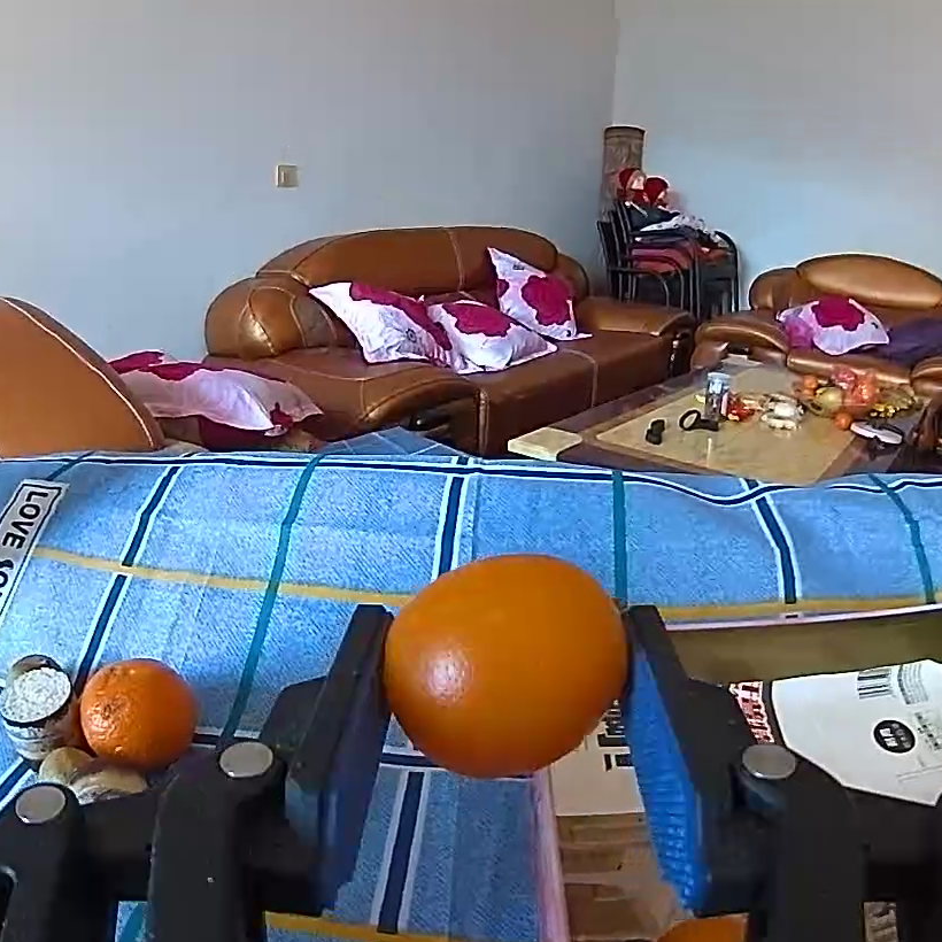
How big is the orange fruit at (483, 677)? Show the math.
Physical size ≈ 3.9 cm
Edge pixels: (404, 727), (609, 598)
Apparent size = √((609 - 404)² + (727 - 598)²) = 242 px
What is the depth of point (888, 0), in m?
3.09
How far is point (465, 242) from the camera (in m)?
3.08
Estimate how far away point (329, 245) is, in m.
2.57
